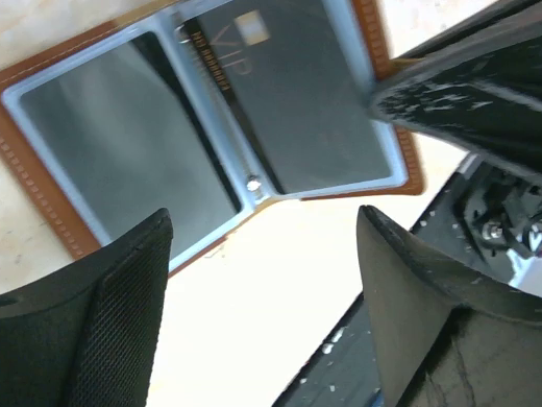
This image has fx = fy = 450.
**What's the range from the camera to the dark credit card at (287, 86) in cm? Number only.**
16.7

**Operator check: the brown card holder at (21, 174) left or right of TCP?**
left

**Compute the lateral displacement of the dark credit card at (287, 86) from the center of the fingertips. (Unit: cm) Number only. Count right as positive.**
0.7

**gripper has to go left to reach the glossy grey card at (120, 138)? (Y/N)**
Y

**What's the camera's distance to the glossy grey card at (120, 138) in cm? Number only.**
17.1

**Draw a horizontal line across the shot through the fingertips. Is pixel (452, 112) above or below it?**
above

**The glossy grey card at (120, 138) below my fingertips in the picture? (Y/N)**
N

